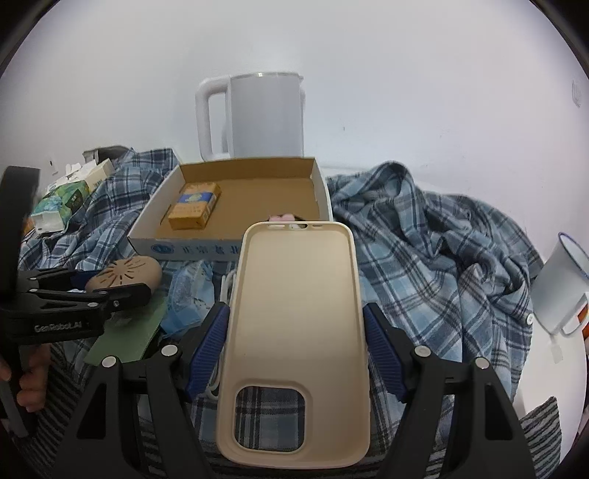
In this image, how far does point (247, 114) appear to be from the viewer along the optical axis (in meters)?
0.326

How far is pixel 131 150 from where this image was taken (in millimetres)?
405

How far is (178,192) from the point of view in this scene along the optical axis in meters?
0.341

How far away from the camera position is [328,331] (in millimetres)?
109

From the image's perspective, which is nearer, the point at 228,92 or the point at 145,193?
the point at 228,92

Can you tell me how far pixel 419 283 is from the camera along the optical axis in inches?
8.33

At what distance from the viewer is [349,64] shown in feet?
1.134

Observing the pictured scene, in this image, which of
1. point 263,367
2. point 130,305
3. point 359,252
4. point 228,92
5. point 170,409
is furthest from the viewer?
point 228,92

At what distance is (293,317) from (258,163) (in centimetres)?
29.5

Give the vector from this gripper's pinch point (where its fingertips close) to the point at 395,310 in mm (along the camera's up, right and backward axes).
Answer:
(-24, 96, -63)

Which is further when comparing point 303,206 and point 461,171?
point 461,171

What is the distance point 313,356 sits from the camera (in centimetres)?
10.1

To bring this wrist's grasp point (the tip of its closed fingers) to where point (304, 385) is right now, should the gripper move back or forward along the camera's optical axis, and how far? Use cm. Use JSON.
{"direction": "back", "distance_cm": 3.7}

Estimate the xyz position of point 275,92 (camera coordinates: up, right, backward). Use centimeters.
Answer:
(25.0, -3.0, -30.6)

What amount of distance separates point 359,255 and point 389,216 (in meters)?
0.072

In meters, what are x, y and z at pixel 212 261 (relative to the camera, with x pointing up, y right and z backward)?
(-0.018, -0.091, -0.244)

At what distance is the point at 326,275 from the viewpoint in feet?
0.427

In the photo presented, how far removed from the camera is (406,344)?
7.5 centimetres

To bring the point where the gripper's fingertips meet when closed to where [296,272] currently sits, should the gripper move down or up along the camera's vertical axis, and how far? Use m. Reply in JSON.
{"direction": "up", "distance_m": 0.021}

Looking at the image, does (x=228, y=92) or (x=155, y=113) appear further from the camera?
(x=155, y=113)

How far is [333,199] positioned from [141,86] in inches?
22.21

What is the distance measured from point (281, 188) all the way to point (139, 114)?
18.70 inches

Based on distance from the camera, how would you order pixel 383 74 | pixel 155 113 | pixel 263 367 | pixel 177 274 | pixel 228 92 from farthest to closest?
pixel 155 113 → pixel 383 74 → pixel 228 92 → pixel 177 274 → pixel 263 367

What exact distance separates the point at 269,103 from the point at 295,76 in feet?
0.226

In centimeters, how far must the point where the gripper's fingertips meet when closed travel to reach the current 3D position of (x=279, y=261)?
3.0

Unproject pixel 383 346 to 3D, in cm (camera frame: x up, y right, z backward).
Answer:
(-4.2, 3.8, -8.3)

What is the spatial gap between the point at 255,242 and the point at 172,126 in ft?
1.665
